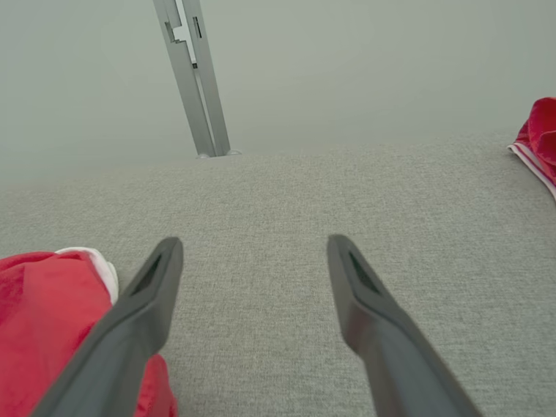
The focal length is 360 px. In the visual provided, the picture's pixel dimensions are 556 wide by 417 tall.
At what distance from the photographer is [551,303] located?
21.3cm

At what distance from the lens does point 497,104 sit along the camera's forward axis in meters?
0.707

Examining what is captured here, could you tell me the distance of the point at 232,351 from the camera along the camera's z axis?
0.678ft

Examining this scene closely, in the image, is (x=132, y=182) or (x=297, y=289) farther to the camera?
(x=132, y=182)

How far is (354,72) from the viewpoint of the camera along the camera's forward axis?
26.99 inches

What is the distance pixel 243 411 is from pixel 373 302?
131 mm

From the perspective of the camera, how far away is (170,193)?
0.371 m

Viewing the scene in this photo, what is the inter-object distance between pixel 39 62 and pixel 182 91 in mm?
300

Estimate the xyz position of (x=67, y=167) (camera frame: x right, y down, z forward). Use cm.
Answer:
(-50.4, -9.9, 81.7)

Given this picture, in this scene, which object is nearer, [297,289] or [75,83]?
[297,289]

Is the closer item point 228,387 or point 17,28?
point 228,387

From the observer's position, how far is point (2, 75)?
70.5cm

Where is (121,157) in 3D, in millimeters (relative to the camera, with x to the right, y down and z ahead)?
(-361, -116, 801)

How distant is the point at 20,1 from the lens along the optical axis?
629mm

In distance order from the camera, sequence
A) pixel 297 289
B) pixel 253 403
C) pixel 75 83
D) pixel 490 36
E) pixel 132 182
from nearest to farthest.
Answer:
pixel 253 403 < pixel 297 289 < pixel 132 182 < pixel 490 36 < pixel 75 83

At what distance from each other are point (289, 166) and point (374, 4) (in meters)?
0.397

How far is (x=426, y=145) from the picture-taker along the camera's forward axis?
412mm

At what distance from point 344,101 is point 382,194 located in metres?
0.439

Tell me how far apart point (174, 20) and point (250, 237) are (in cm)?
53.9

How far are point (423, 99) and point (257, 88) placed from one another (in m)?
0.312

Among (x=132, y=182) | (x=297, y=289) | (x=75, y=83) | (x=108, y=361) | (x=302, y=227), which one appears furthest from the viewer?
(x=75, y=83)

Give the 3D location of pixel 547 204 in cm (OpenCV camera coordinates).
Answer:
(20.1, -0.3, 28.8)

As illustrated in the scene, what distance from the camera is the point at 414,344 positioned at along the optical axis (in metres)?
0.074
